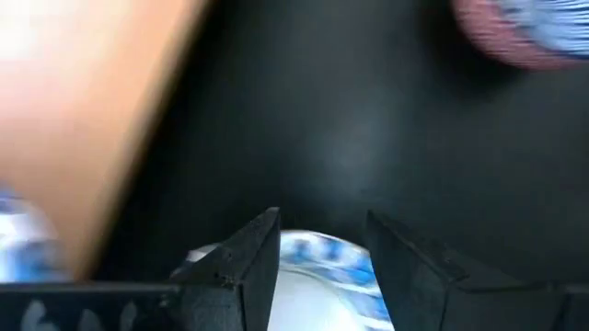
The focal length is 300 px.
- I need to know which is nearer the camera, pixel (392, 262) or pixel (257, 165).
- Pixel (392, 262), I think.
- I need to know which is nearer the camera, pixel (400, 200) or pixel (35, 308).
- Pixel (35, 308), I think.
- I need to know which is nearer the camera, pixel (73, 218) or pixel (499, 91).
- Pixel (73, 218), I think.
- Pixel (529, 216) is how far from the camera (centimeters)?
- Looks like 22.1 cm.
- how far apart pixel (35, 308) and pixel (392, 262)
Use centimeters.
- About 7.5 cm apart.
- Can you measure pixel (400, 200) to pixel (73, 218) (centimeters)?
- Straight line: 20.4 cm.
